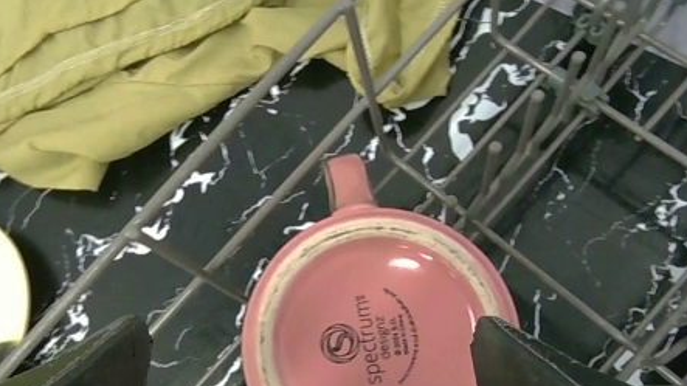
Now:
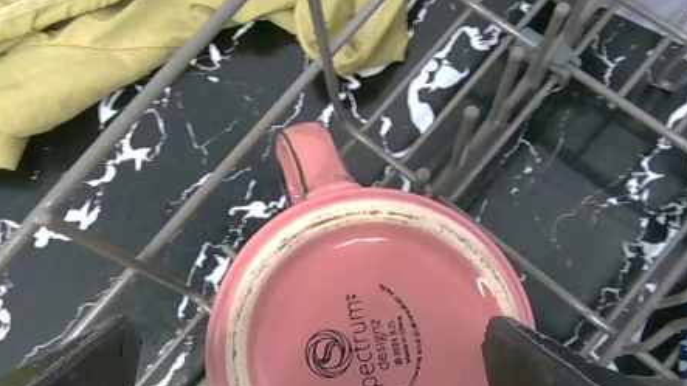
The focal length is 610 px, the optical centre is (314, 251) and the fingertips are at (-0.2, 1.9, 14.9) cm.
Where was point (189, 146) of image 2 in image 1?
[250, 171]
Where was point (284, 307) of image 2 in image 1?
[305, 304]
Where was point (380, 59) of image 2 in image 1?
[424, 94]
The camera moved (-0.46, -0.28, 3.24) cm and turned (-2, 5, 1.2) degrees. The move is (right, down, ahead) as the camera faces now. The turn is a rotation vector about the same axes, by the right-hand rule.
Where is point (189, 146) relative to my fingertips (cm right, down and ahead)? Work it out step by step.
Match in image 1: (250, 171)
Lens distortion: small
Corrected for the turn = (250, 171) rotated by (2, -5, -1.2) degrees = (193, 150)
Disparity in x = 193 - 189 = 4 px, too small to triangulate
Depth ≈ 35.0 cm
Right of the camera = (x - centre x) · depth / focal length = (189 - 314) · 35.0 / 610 = -7.2 cm
Down from the camera = (y - centre y) · depth / focal length = (146 - 251) · 35.0 / 610 = -6.0 cm
Offset = (right, down, depth) - fingertips = (-7.2, -6.0, 35.0) - (-0.2, 1.9, 14.9) = (-7.0, -7.9, 20.1) cm
If I closed now, would that point be between the fingertips? no
